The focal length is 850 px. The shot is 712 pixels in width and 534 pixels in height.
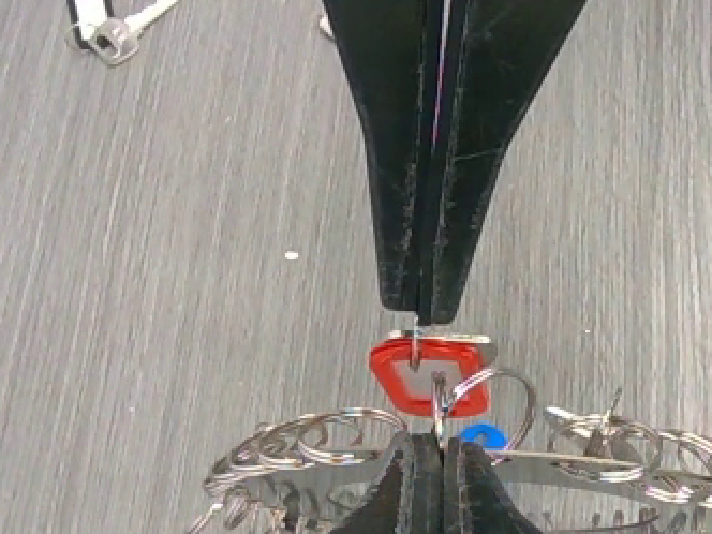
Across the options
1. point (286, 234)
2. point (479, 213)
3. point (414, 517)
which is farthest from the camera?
point (286, 234)

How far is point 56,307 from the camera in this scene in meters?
0.400

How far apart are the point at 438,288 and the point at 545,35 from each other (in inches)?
1.92

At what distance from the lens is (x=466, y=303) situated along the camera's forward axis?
1.169 feet

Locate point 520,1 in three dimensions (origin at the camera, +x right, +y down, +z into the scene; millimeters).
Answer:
(20, -32, 102)

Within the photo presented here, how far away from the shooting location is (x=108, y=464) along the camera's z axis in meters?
0.363

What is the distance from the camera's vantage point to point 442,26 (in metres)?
0.112

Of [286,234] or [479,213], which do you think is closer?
[479,213]

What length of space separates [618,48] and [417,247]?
0.296 meters

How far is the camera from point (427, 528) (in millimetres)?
98

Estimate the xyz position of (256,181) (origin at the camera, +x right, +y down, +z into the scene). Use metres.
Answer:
(-0.045, -0.039, 0.403)

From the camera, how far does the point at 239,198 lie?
0.401 meters

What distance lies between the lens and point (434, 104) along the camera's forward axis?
4.56 inches

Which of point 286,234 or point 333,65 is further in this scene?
point 333,65

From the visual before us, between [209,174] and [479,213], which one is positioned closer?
[479,213]

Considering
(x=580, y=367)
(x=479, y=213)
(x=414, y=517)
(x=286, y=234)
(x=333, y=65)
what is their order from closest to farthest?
(x=414, y=517) → (x=479, y=213) → (x=580, y=367) → (x=286, y=234) → (x=333, y=65)

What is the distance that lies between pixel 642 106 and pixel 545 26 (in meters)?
0.294

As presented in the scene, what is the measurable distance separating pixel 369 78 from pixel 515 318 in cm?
24.8

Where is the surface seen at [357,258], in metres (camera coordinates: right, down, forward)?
(0.001, -0.003, 0.375)

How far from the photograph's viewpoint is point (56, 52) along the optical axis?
0.460 m

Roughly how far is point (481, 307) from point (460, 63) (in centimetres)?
25.0

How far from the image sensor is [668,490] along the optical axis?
176mm

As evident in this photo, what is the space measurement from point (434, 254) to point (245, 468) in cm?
8.3
